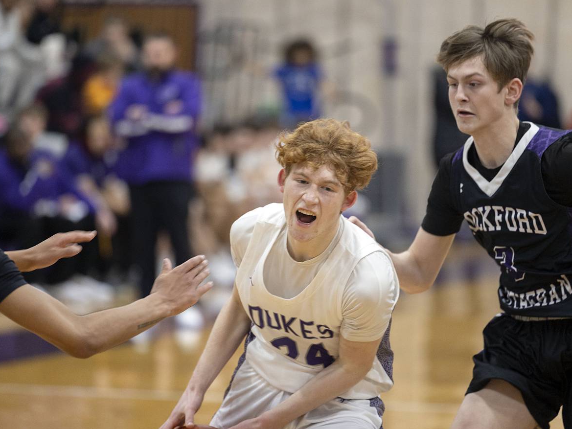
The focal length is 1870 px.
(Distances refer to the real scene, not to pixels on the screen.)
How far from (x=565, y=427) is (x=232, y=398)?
46.2 inches

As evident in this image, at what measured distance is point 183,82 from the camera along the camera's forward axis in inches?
637

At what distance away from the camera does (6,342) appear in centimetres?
1393

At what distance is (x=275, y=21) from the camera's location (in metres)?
29.3

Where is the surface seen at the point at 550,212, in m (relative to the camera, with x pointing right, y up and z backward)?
(0.91, 0.01, -6.42)

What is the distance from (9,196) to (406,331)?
3.85m

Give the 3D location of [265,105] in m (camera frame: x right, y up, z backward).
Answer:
(-0.29, 1.56, -26.71)

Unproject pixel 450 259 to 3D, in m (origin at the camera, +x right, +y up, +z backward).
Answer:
(2.10, -0.57, -23.82)

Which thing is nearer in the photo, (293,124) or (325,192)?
(325,192)

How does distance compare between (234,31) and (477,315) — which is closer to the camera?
(477,315)

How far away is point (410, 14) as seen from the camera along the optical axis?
94.8ft

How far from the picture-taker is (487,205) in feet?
21.7

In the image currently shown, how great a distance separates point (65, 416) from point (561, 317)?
4.14m

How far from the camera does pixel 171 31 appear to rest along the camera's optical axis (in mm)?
28822

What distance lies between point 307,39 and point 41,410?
16.0 metres

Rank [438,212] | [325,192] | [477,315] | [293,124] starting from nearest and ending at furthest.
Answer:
[325,192]
[438,212]
[477,315]
[293,124]

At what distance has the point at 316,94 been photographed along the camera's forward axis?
2406 cm

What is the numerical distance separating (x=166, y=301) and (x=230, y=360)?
282 inches

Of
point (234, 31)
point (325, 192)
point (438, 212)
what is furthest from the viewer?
point (234, 31)

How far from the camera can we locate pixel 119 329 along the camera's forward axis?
19.2 feet

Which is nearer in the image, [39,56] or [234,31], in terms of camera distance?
[39,56]

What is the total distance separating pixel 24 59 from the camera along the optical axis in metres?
19.7

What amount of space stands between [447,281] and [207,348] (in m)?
13.6
